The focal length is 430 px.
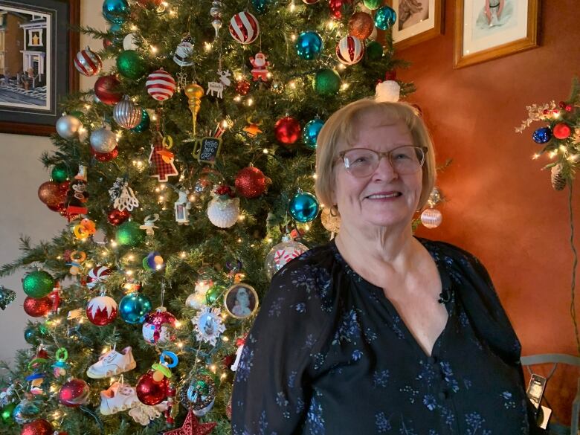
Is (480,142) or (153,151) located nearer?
(153,151)

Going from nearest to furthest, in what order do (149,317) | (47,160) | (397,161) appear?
(397,161) < (149,317) < (47,160)

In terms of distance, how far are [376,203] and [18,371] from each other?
1.61 m

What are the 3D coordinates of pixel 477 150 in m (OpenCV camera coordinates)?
(0.83, -0.30, 1.89)

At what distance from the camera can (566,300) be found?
5.14ft

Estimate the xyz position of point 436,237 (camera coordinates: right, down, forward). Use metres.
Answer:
(0.74, 0.10, 2.16)

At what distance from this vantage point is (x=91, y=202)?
5.13 feet

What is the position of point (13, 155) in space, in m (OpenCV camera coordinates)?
(-1.36, -0.30, 2.11)

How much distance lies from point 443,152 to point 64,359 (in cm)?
181

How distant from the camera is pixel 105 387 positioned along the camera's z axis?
59.3 inches

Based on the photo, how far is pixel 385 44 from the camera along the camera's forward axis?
169 cm

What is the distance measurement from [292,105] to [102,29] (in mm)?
1420

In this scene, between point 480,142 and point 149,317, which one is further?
point 480,142

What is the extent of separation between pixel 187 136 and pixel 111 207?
42 centimetres

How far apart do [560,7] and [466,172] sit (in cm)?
71

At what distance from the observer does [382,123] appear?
95 centimetres

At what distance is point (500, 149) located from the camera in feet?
5.87

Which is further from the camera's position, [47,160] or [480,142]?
[480,142]

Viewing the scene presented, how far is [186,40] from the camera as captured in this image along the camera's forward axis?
1326 millimetres

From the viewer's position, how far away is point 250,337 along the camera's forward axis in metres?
0.86

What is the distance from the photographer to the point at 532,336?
1.70m

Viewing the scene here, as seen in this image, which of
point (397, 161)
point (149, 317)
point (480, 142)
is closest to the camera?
point (397, 161)

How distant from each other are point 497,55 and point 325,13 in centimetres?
78
